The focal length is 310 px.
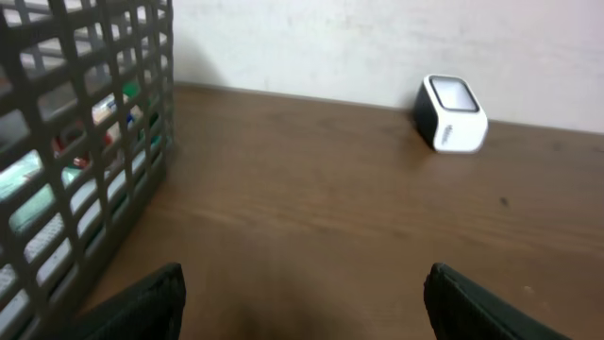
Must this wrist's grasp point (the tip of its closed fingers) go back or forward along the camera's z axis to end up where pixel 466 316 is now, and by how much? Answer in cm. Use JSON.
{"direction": "back", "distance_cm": 2.4}

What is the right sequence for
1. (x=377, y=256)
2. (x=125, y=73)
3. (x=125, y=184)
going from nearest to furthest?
(x=125, y=73) → (x=125, y=184) → (x=377, y=256)

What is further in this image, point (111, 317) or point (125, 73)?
point (125, 73)

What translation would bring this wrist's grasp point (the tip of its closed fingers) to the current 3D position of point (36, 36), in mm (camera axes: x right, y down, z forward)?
(-122, -95, 45)

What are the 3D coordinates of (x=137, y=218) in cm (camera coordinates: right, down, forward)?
(-17.2, 5.0, 31.4)

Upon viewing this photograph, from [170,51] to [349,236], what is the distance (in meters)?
0.26

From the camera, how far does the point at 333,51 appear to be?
571 millimetres

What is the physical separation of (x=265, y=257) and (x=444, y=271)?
23.3cm

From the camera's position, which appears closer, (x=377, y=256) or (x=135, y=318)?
(x=135, y=318)

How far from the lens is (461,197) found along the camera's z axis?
41.1 centimetres

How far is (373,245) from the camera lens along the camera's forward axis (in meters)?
0.33

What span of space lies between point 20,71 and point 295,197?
27.6 cm

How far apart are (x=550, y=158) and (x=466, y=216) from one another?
0.945ft

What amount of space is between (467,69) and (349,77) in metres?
0.22

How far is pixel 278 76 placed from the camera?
1.976ft

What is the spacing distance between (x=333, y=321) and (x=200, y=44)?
20.83 inches

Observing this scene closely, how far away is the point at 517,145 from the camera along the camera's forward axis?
1.823 feet

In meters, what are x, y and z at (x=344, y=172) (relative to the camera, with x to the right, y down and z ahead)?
(0.057, 0.003, 0.427)

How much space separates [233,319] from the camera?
0.24 m

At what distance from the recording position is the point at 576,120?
2.086 ft

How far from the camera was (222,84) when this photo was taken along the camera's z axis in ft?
2.02

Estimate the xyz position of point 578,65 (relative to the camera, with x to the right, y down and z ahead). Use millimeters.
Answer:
(514, -197, 570)

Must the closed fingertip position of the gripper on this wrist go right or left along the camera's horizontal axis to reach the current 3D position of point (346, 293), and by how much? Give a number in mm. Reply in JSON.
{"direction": "right", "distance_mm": 40}

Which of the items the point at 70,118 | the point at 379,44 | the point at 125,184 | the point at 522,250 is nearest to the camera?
the point at 70,118

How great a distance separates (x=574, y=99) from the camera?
0.61 meters

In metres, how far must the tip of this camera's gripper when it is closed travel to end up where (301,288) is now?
0.19

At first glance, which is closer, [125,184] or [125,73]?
[125,73]
